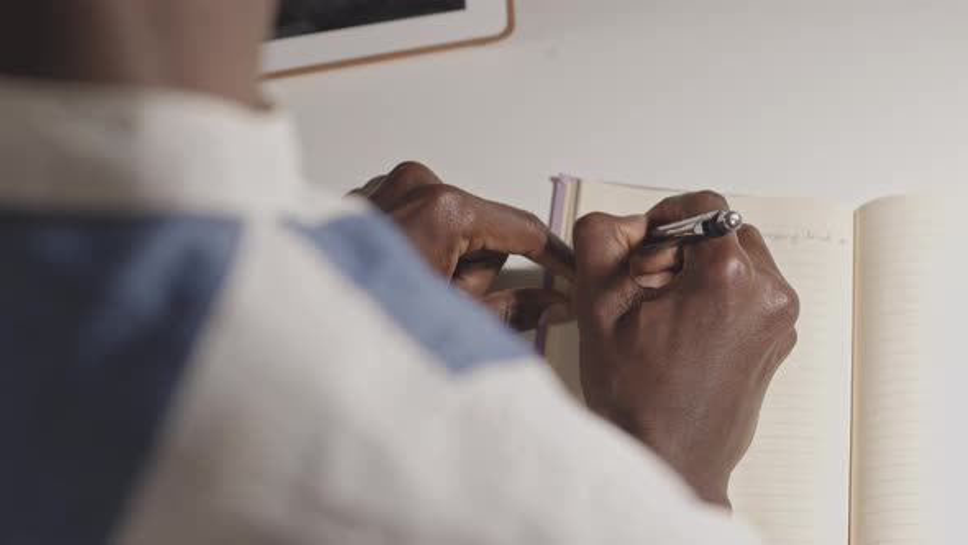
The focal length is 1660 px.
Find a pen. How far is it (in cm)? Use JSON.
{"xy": [694, 228], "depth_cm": 70.3}
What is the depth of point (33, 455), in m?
0.43
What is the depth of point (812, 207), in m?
0.76
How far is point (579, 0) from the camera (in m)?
0.83
